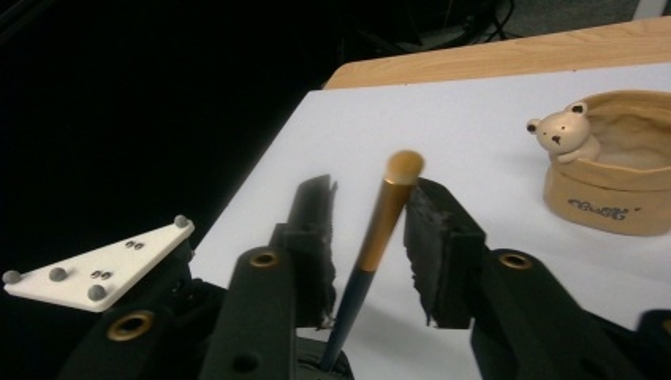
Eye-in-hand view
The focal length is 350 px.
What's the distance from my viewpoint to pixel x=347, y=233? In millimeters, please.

roughly 372 mm

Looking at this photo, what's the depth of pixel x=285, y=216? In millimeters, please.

roughly 441 mm

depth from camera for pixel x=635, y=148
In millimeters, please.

roughly 246 mm

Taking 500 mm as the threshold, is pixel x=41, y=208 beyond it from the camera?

yes

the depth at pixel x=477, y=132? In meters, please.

roughly 0.364 m

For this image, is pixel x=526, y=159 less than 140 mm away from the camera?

no

